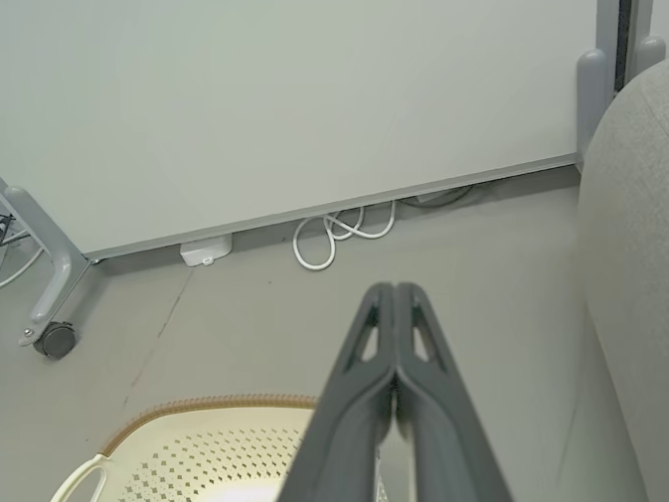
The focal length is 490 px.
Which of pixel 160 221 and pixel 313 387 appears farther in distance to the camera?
pixel 160 221

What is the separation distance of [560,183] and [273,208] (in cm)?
50.9

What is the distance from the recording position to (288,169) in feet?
2.69

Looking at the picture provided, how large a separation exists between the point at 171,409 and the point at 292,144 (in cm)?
44.4

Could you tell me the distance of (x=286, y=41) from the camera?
68.4 cm

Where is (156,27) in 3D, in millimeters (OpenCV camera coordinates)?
(-237, -300, 691)

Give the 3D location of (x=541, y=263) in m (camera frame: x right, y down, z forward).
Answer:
(0.313, 0.019, 0.705)

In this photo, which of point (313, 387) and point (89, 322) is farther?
point (89, 322)

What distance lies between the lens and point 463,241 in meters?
0.80

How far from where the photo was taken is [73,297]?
3.276 feet

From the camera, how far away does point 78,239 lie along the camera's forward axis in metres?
0.97

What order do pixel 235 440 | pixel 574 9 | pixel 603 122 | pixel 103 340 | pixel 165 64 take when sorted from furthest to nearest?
pixel 103 340 > pixel 165 64 > pixel 574 9 > pixel 235 440 > pixel 603 122

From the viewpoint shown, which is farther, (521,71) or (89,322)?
(89,322)

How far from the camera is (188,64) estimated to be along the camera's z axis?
2.365ft

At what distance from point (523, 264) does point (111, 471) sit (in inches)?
23.15

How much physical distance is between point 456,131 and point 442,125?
25 mm

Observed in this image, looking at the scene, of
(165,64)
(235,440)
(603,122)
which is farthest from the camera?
(165,64)

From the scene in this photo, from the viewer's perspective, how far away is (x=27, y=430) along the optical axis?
2.612ft

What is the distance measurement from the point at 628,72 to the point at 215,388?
2.472 ft

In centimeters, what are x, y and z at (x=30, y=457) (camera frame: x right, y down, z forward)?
(-44.9, 30.7, 75.0)

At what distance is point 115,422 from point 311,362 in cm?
30.5

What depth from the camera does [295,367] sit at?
70.9 cm

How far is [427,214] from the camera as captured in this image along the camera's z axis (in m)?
0.88
